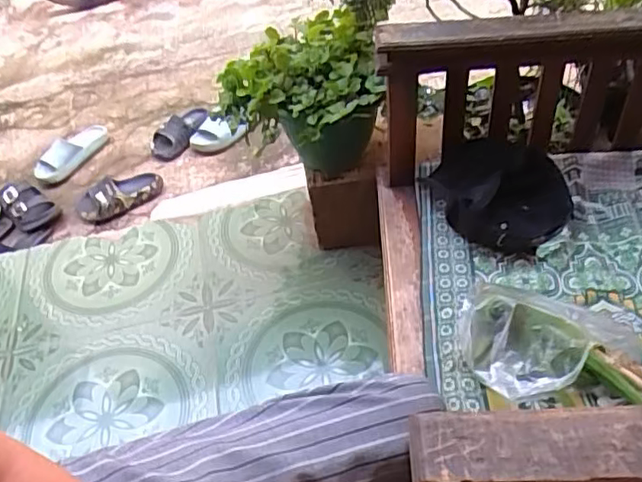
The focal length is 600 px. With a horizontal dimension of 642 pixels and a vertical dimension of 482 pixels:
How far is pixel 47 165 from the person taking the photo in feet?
5.95

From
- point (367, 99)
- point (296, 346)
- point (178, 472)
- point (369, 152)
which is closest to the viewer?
point (178, 472)

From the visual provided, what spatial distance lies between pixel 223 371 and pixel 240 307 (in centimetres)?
14.8

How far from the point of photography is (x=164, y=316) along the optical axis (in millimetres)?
1244

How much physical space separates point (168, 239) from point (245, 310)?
287 millimetres

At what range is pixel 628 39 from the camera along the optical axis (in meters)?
0.85

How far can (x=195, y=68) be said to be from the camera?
2.24m

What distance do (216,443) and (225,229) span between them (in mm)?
958

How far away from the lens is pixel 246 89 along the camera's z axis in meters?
1.11

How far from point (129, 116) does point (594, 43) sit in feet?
5.22

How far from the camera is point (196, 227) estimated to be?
4.614 ft

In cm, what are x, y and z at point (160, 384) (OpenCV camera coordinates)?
(-30.0, 26.9, 113.0)

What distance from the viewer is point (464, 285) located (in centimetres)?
84.3

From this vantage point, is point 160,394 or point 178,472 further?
point 160,394

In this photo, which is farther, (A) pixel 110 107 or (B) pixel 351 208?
(A) pixel 110 107

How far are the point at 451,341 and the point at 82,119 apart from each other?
175.6 cm

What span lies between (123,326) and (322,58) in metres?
0.66

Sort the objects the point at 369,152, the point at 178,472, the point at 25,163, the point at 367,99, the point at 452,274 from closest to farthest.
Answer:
the point at 178,472
the point at 452,274
the point at 367,99
the point at 369,152
the point at 25,163

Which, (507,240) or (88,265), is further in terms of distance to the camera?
(88,265)

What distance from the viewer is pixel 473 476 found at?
1.396 feet

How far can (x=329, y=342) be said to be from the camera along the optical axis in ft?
3.80

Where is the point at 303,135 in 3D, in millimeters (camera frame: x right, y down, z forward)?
(-30, -186, 1064)

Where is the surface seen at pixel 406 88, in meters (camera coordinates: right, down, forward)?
(0.127, -0.226, 0.893)
